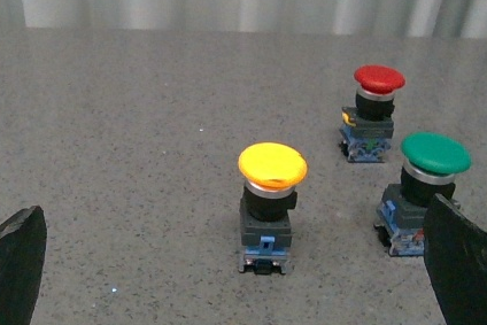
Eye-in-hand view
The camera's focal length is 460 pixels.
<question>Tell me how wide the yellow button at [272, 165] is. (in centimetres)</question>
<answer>Something like 3.8 centimeters.</answer>
